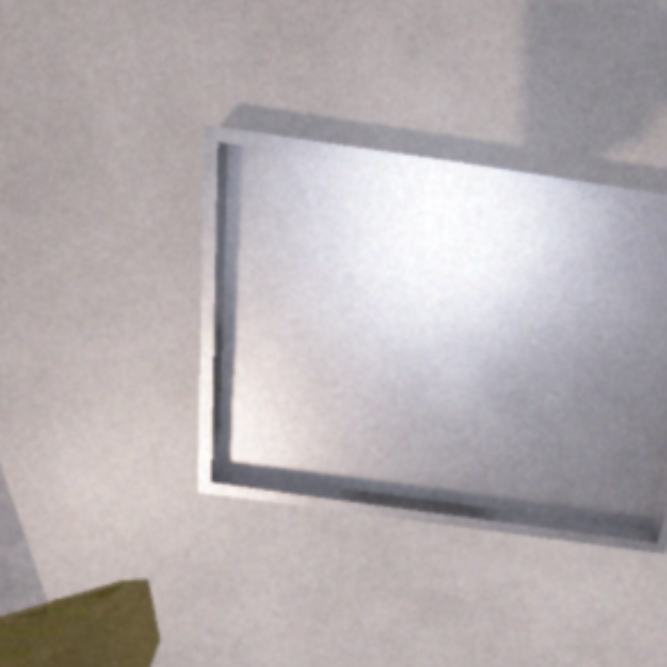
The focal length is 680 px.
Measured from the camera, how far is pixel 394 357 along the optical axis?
21.7 centimetres

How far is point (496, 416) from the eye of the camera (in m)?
0.22

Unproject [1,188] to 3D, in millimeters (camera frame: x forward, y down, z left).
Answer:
(228, -40, 97)

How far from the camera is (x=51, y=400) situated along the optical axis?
9.49 inches

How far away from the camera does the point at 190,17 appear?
21.0 cm

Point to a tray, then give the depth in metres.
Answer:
(460, 339), 0.213 metres

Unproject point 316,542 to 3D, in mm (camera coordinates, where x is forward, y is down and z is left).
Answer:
(239, 76, 6)

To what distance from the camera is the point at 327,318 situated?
8.58 inches

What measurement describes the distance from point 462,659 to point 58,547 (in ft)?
0.51

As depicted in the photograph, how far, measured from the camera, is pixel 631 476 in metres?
0.21

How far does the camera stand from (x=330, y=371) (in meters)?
0.22

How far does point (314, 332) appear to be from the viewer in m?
0.22
